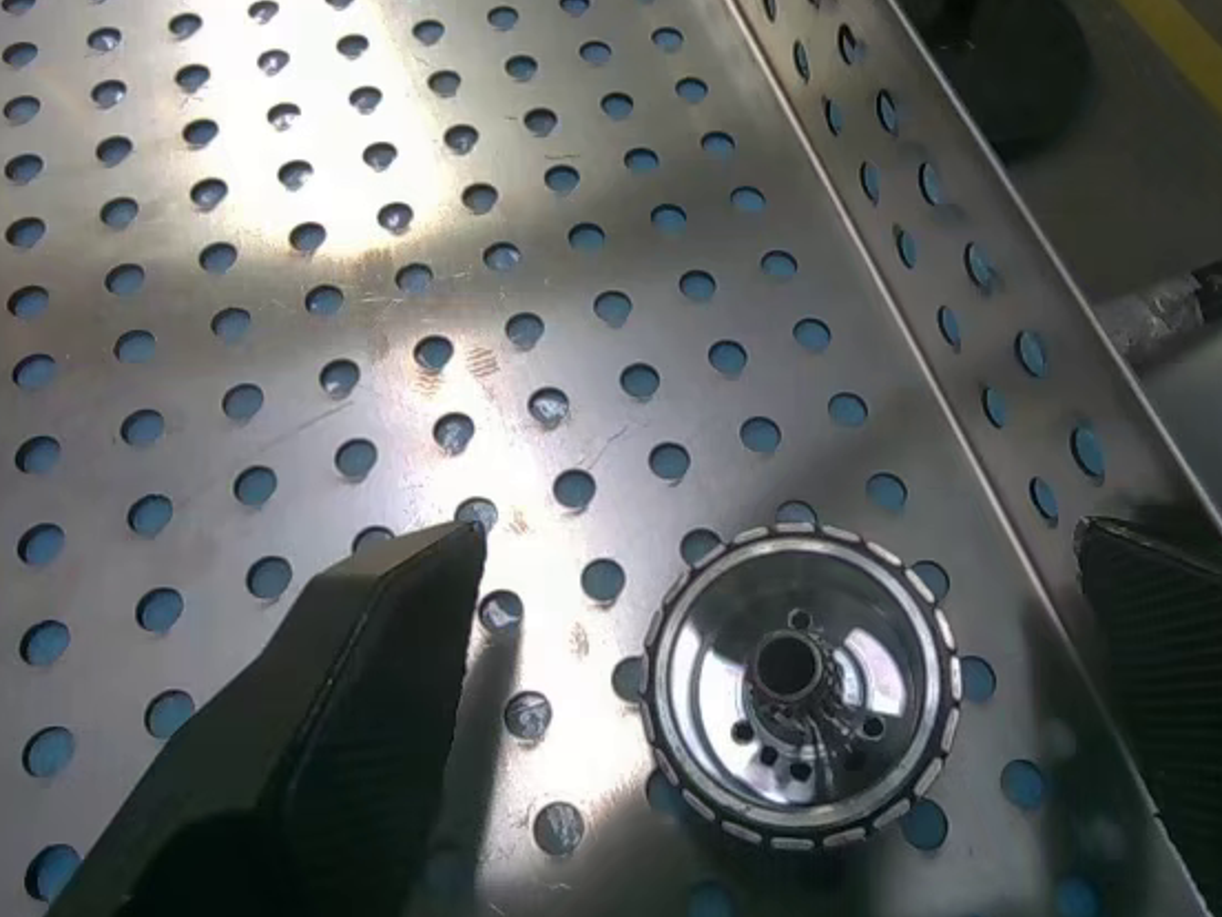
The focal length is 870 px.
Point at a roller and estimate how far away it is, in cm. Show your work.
Position in the image: (802, 685)
Opposite edges: (800, 523), (800, 849)
Span in pixels = 849 − 523 = 326 px
Real span ≈ 3.5 cm
Distance = focal length × real span / span in pixels = 870 × 3.5 / 326 = 9.3 cm
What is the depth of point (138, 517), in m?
0.123
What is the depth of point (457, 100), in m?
0.160
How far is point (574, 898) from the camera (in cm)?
10.5
